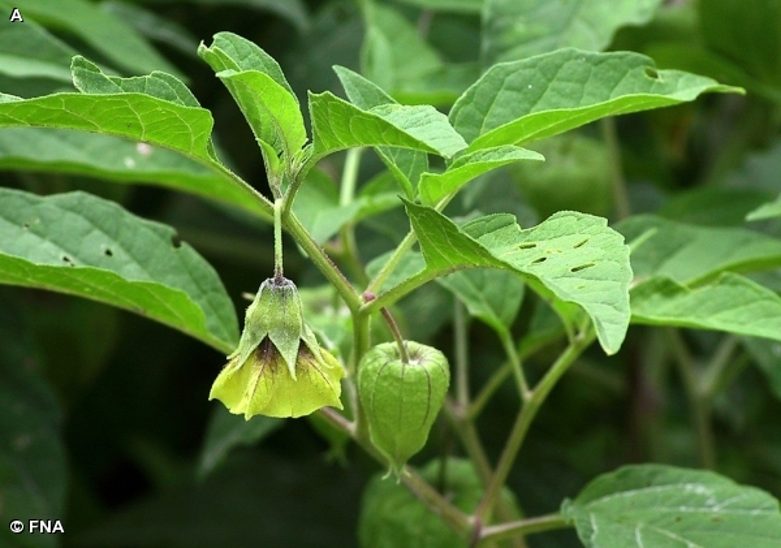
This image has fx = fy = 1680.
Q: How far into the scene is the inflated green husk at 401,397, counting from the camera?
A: Along the camera's viewing axis, the inflated green husk at 401,397 is 23.6 centimeters out.
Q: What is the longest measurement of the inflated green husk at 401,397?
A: The physical length of the inflated green husk at 401,397 comes to roughly 1.9 centimeters.
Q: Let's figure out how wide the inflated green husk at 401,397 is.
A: The true width of the inflated green husk at 401,397 is 1.2 centimeters.
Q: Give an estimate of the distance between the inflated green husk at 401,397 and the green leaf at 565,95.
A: The distance from the inflated green husk at 401,397 to the green leaf at 565,95 is 5.7 centimeters.
